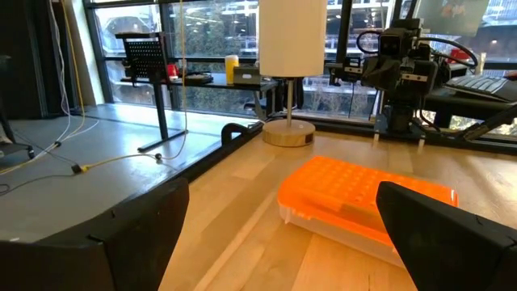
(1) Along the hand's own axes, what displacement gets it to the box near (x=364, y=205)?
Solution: Right: 11.4 cm, down: 11.7 cm, forward: 17.5 cm.
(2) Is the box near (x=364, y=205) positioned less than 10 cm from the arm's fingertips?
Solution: No.
